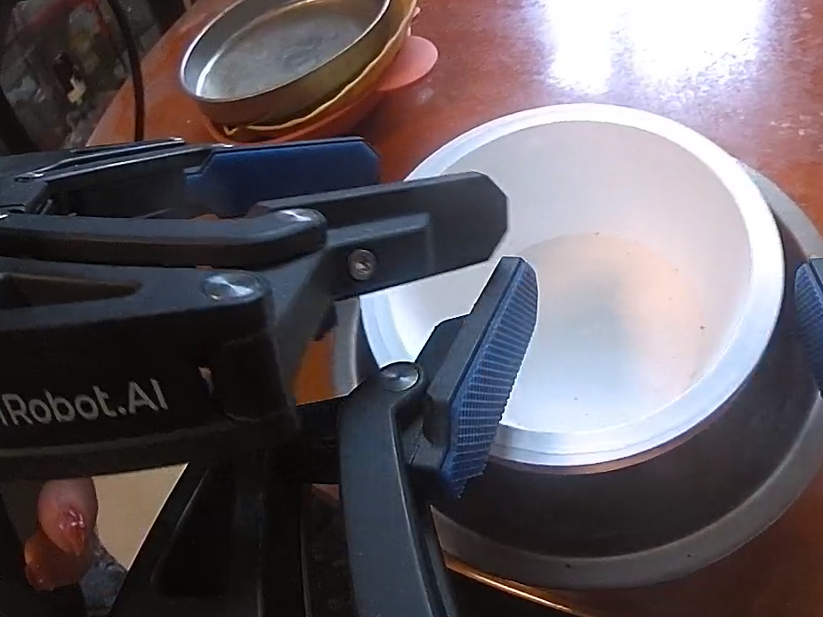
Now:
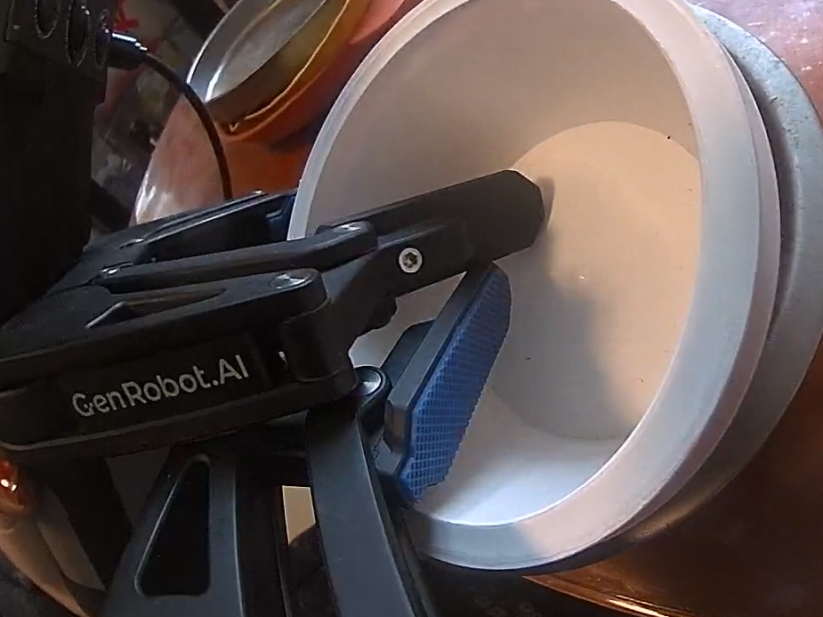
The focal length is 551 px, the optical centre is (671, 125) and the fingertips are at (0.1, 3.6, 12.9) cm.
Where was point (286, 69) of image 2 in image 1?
[305, 96]
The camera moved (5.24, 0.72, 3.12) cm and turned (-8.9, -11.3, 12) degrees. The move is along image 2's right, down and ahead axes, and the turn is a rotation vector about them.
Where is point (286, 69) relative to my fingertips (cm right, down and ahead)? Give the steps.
In image 1: (305, 96)
Lens distortion: too large to triangulate
Depth ≈ 21.1 cm
Right of the camera ≈ -18.0 cm
Down from the camera ≈ -2.6 cm
Offset = (right, down, depth) - fingertips = (-18.0, -2.6, 21.1) - (0.1, 3.6, 12.9) = (-18.1, -6.2, 8.2) cm
Is that point where the fingertips would close? no
